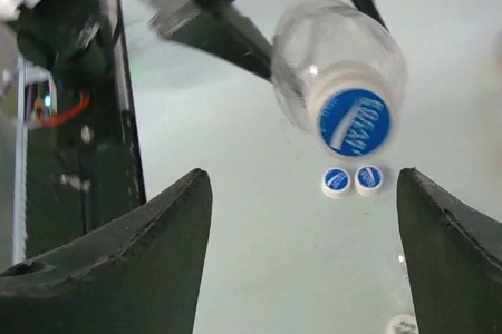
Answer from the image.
1. Reading the photo as a north-up map, which of the blue-topped cap at (353, 120) or the plain white cap at (402, 332) would you reach first when walking in from its southern edge?
the plain white cap
2. Starting from the middle of the photo, should the arm slide left or right to touch the plain white cap at (402, 332)?
right
